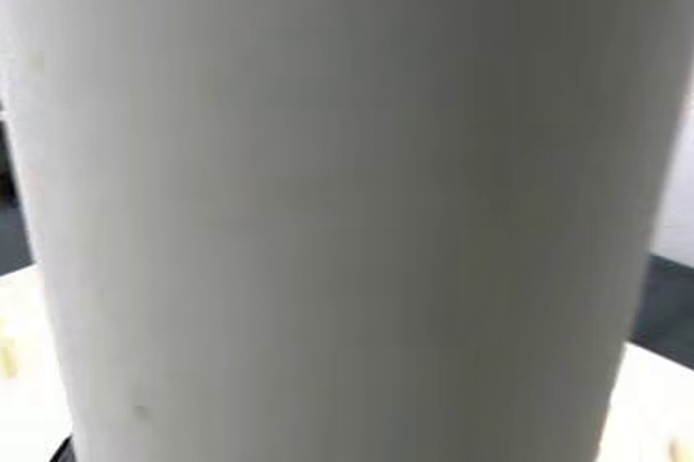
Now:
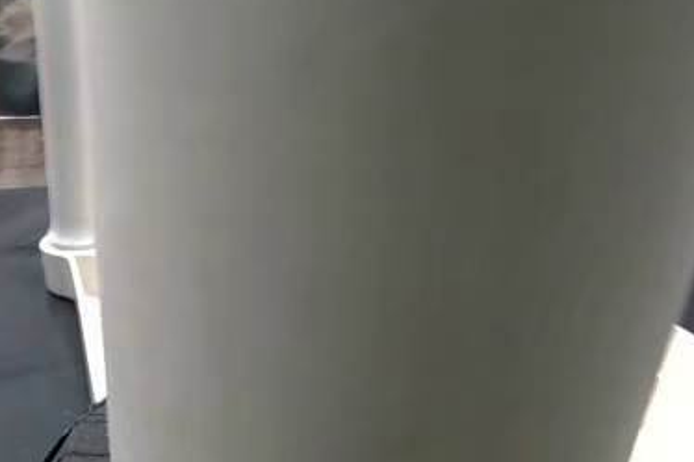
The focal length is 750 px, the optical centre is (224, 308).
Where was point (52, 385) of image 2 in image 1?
out of view
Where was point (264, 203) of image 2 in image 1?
out of view
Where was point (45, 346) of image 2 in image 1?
out of view
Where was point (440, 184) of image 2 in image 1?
out of view
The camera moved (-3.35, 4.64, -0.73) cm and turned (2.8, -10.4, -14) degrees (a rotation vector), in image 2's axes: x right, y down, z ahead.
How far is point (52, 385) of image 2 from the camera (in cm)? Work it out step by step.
Same point in image 1: out of view, so can't triangulate
Depth by eye ≈ 44.8 cm
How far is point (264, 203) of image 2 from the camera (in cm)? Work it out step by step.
Same point in image 1: out of view, so can't triangulate
Depth by eye ≈ 4.8 cm
